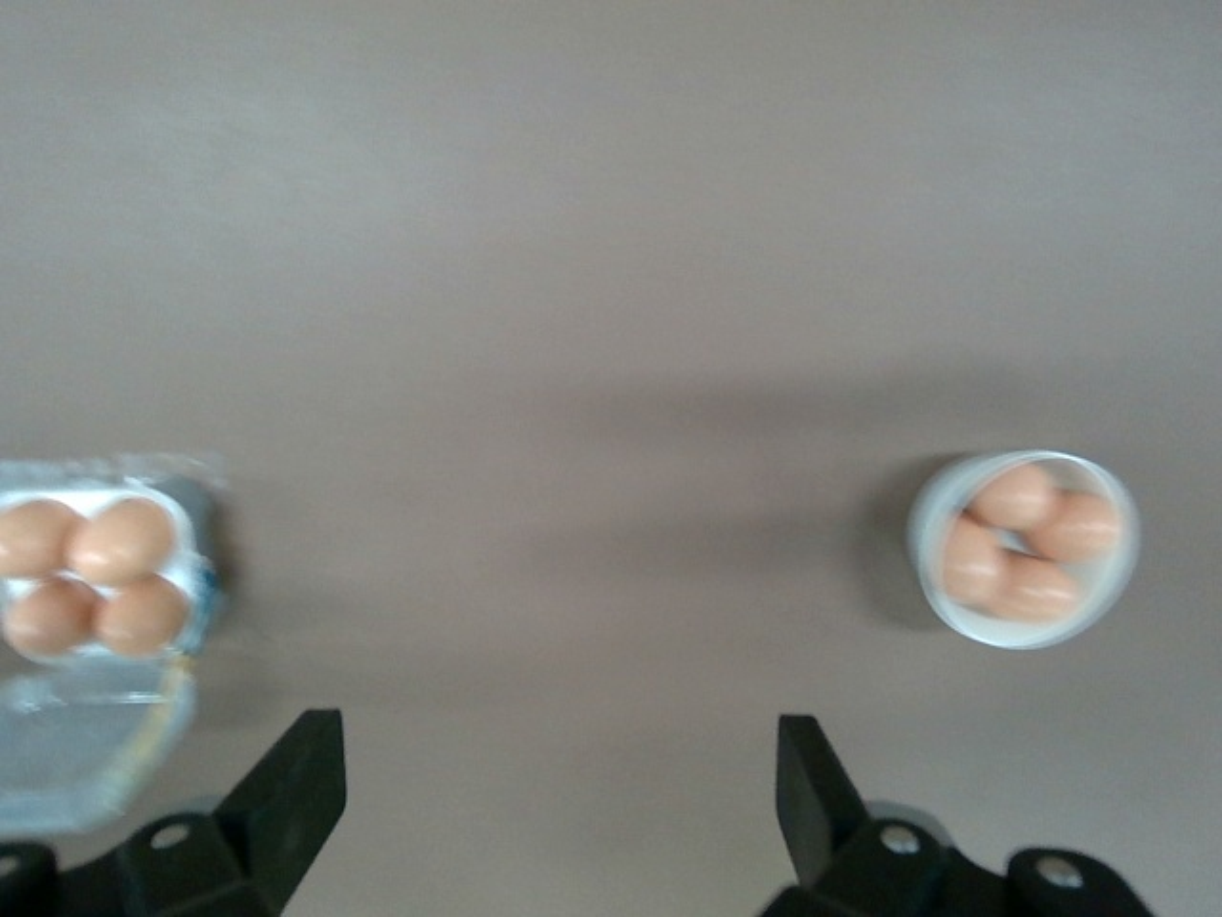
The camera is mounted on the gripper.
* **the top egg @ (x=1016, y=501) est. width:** 0.044 m
